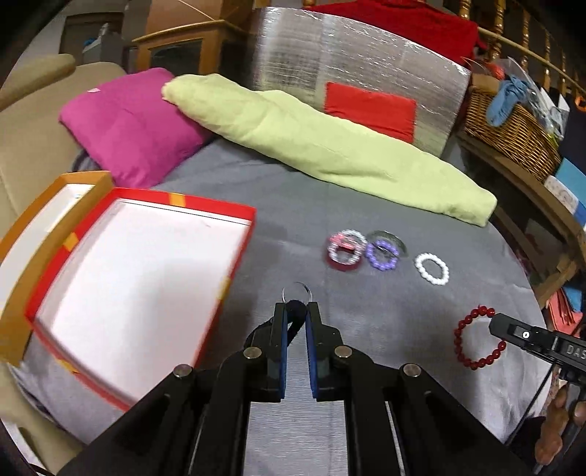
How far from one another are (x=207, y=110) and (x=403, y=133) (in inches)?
30.54

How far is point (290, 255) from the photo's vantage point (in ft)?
0.93

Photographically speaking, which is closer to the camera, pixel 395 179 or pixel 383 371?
pixel 383 371

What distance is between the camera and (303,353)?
0.635ft

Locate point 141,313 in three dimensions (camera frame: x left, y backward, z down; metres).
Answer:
(0.155, -0.186, 0.064)

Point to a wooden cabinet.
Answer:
[180,48]

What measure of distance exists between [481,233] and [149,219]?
2.523 feet

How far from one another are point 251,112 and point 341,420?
49.6 centimetres

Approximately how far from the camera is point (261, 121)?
390mm

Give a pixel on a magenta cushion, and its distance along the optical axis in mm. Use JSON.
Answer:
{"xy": [132, 125], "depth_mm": 309}

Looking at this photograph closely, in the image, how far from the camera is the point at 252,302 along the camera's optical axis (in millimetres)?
225

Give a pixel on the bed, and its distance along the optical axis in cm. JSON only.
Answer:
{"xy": [366, 311], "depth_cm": 23.7}

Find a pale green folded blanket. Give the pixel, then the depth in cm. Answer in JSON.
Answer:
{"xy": [322, 143], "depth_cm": 40.7}

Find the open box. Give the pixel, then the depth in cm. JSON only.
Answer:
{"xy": [139, 278], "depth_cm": 21.3}

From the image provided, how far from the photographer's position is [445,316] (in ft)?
0.80

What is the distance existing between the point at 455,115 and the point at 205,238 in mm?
1129

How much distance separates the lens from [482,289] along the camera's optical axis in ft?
0.97

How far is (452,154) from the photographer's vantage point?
86.6cm

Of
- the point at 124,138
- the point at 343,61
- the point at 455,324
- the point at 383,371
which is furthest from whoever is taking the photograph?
the point at 343,61

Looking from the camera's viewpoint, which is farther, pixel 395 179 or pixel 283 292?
pixel 395 179

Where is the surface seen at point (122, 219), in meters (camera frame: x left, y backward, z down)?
(0.263, -0.272, -0.050)

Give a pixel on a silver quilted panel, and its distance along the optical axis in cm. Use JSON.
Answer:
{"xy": [352, 70], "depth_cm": 70.3}

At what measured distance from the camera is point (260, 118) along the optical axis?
0.39 meters
